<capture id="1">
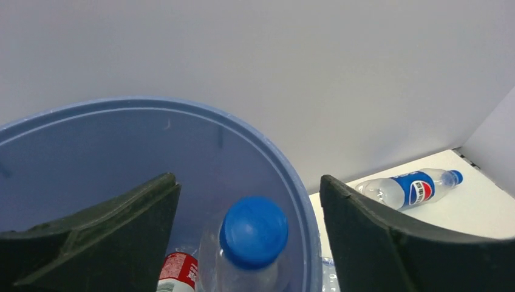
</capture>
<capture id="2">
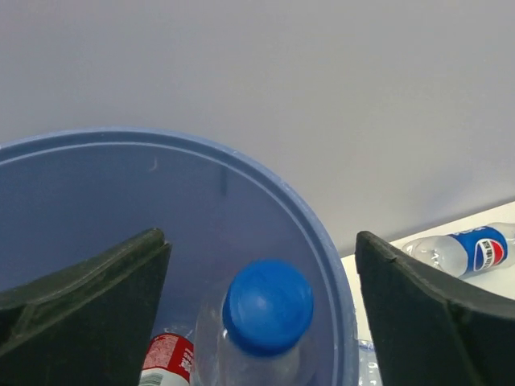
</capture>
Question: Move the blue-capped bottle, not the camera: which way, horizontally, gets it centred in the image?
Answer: left

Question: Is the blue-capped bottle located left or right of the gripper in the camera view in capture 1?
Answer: right

